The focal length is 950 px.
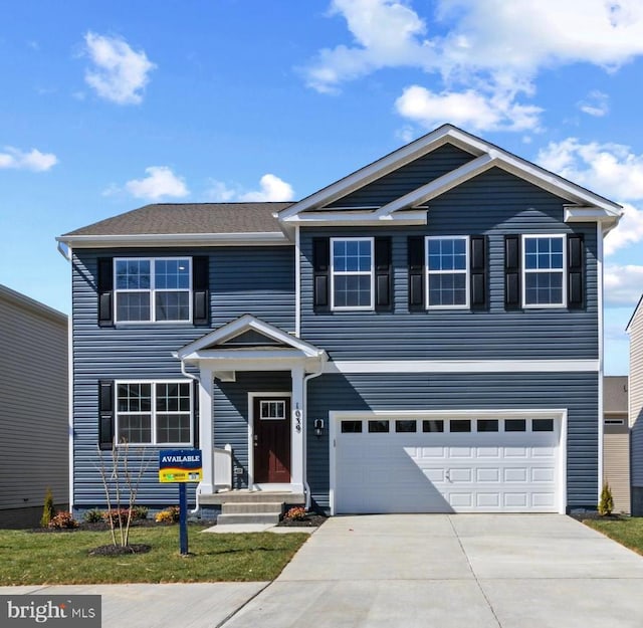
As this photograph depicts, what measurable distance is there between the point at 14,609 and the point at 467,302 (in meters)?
11.7

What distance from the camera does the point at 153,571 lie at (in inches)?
469

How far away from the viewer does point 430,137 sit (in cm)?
1952

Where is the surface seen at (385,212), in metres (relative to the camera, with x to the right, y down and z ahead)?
(1.29, -2.06, 19.22)

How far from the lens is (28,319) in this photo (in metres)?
25.4

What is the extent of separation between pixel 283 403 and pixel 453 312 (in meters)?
4.05

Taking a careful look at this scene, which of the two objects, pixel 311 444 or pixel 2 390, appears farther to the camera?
pixel 2 390

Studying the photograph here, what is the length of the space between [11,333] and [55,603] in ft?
50.0

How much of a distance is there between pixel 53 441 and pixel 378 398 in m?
12.0

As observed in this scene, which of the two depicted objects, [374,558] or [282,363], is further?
[282,363]

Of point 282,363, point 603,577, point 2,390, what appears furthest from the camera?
point 2,390

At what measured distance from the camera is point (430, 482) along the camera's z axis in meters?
19.4

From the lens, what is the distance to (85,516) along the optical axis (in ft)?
64.9

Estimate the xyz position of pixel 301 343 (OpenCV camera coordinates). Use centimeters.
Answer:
(-38, 57, 1842)

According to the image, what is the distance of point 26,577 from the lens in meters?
11.7

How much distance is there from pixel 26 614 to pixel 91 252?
11.7 meters

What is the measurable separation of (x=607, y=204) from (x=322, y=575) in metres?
10.8

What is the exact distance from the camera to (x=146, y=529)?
1775 centimetres

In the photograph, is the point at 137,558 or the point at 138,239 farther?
the point at 138,239

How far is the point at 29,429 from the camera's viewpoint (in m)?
25.5

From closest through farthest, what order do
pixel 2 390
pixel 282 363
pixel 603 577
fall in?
pixel 603 577 → pixel 282 363 → pixel 2 390

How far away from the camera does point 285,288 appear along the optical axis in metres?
20.4

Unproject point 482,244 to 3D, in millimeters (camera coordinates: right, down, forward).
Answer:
(3288, -1414, 19328)
